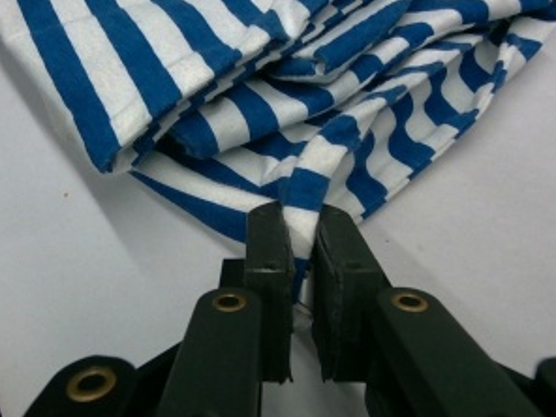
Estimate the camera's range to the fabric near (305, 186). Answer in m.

0.09

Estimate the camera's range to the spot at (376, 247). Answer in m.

0.11

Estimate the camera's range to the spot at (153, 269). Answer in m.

0.11

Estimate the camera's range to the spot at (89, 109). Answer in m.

0.09

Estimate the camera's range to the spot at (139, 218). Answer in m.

0.12

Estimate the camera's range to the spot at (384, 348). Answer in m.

0.06

